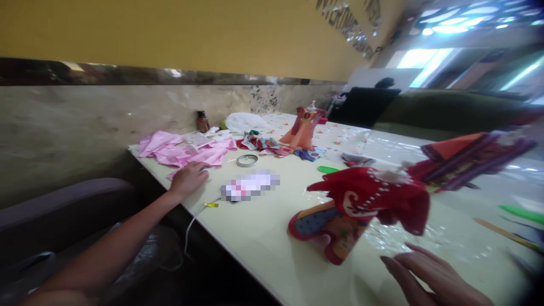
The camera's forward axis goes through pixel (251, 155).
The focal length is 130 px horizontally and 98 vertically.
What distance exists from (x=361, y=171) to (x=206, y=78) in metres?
0.806

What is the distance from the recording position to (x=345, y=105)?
1857 mm

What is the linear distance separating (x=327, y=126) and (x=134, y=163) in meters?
1.208

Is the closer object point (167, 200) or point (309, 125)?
point (167, 200)

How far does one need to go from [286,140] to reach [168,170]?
515mm

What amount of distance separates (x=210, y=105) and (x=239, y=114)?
17.8 cm

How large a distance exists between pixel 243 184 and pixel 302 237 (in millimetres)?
207

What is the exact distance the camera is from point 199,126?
0.748 m

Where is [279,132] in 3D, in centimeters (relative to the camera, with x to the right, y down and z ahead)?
(17.7, -18.8, 82.6)

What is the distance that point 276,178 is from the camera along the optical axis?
15.70 inches

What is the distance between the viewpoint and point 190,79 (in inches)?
23.75

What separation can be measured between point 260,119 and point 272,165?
1.940 ft

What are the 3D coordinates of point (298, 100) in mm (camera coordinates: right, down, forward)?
(527, -810, 1467)

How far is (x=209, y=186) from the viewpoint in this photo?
401 mm

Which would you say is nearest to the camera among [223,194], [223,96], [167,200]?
[167,200]

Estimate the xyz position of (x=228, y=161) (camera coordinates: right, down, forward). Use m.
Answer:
(-0.087, 0.031, 0.512)

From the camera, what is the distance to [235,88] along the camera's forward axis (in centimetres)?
79.9

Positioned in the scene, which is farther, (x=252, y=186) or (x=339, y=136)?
(x=339, y=136)

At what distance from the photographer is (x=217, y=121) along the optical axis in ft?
2.849

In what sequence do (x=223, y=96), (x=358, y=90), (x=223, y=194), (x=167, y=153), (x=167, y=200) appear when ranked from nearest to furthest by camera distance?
(x=167, y=200) → (x=223, y=194) → (x=167, y=153) → (x=223, y=96) → (x=358, y=90)

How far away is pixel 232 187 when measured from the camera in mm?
386

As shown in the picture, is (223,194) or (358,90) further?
(358,90)

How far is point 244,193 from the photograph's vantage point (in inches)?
15.34
